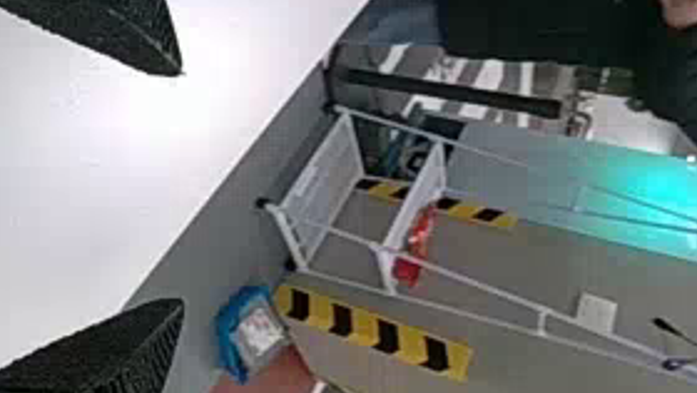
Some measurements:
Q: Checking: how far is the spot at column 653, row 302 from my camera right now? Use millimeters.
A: 1830 millimeters
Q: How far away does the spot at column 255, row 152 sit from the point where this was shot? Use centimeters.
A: 184.5 centimeters
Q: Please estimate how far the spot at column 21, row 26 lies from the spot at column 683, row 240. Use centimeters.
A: 224.3 centimeters
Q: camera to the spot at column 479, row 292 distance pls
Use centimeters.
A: 198.0 centimeters
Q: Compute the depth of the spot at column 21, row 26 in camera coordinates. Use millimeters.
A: 275 millimeters
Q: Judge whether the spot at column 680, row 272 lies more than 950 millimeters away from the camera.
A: yes
